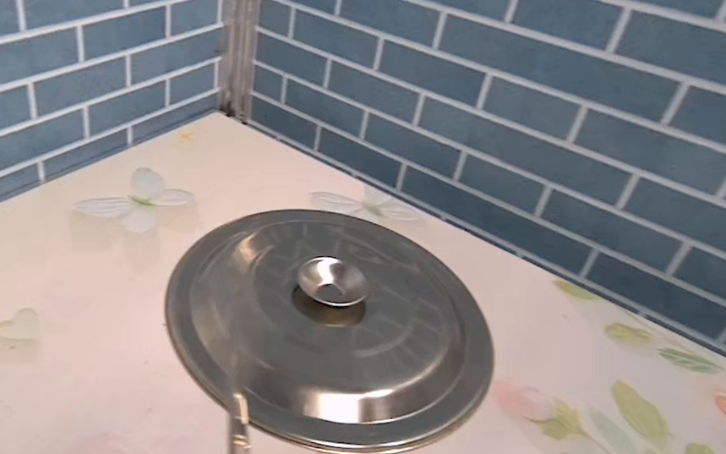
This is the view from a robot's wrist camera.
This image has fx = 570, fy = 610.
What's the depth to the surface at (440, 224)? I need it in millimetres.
601 mm
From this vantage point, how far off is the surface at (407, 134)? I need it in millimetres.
656 mm
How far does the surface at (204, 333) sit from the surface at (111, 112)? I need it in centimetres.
30.4 cm
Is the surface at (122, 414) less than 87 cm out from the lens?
Yep
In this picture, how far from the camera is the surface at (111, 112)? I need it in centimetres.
58.2 cm
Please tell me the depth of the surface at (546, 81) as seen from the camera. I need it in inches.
22.4 in
